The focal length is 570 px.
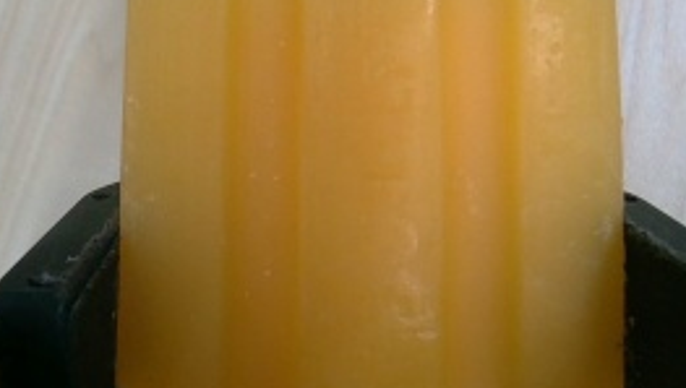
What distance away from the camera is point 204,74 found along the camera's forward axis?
0.238 feet

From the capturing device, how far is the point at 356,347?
72 mm

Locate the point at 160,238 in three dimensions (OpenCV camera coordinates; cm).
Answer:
(-2.4, 0.6, 7.3)

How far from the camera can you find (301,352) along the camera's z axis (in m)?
0.073

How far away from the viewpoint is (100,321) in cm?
7.1

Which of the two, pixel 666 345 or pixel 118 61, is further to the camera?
pixel 118 61

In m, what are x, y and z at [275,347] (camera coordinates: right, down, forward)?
(-0.009, 0.020, 0.073)

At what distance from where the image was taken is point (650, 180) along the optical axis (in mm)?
175

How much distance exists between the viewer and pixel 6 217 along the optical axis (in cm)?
18.8

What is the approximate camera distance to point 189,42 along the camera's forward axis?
0.238 feet

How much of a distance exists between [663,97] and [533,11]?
0.409ft

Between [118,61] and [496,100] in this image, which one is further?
[118,61]

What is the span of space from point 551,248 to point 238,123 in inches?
1.72

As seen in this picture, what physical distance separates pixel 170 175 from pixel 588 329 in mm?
58

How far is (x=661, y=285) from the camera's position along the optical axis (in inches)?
2.96

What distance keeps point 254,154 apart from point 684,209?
151 mm

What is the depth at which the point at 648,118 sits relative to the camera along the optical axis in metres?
0.176

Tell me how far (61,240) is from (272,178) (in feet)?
0.096

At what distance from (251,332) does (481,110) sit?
4.1 cm

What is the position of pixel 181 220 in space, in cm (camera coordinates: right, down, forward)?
(-2.1, 0.3, 7.3)
